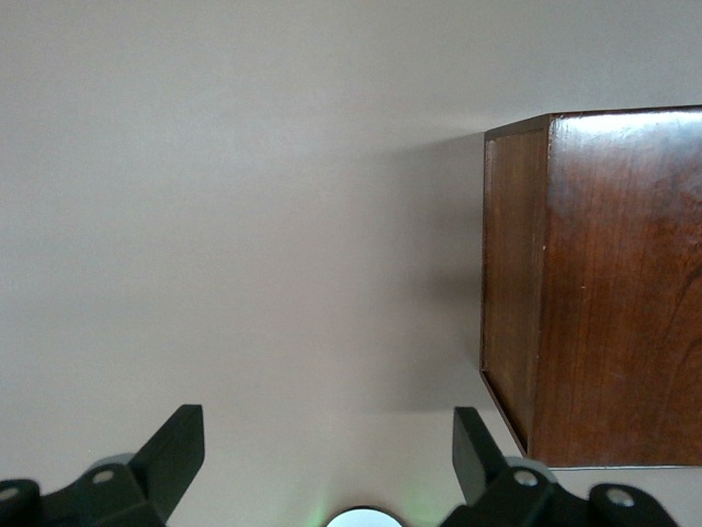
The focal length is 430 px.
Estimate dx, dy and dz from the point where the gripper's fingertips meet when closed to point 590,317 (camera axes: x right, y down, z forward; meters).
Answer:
(0.228, -0.017, 0.225)

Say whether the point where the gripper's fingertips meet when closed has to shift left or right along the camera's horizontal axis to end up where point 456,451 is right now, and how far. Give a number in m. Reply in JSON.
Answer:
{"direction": "right", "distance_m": 0.046}

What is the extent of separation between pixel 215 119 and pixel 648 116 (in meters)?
0.49

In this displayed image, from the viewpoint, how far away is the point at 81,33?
0.55 m

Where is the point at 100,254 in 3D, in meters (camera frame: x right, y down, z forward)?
(-0.372, -0.021, 0.619)

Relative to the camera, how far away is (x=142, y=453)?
11.4 centimetres

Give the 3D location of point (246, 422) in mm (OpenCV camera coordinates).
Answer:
(-172, 245, 674)

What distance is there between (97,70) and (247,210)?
0.874ft

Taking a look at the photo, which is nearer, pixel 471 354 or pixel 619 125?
pixel 619 125

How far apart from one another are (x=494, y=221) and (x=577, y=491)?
47.3 centimetres

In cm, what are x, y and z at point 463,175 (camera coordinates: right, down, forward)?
(14.6, -12.5, 57.0)

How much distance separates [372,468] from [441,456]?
0.369ft

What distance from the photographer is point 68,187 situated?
0.60 m

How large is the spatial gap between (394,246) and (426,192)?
0.280ft

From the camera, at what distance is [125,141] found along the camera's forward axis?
58.0 cm

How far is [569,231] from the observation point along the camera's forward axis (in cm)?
37.1

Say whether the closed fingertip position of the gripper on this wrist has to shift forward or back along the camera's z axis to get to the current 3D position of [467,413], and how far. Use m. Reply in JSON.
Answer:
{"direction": "back", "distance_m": 0.019}

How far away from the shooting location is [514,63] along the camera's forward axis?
536 mm

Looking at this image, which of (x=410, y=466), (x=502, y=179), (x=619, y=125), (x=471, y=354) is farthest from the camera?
(x=410, y=466)

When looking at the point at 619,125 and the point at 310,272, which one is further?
the point at 310,272

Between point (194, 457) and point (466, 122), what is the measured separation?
1.718ft

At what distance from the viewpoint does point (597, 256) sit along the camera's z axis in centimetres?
37.6

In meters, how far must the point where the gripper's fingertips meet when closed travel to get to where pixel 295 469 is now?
0.60

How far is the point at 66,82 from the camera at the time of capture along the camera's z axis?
56.5 centimetres

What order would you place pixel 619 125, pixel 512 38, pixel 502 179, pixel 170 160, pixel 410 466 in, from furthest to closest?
pixel 410 466, pixel 170 160, pixel 512 38, pixel 502 179, pixel 619 125

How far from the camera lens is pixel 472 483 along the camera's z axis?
12.9cm

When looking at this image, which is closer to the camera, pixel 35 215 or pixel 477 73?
pixel 477 73
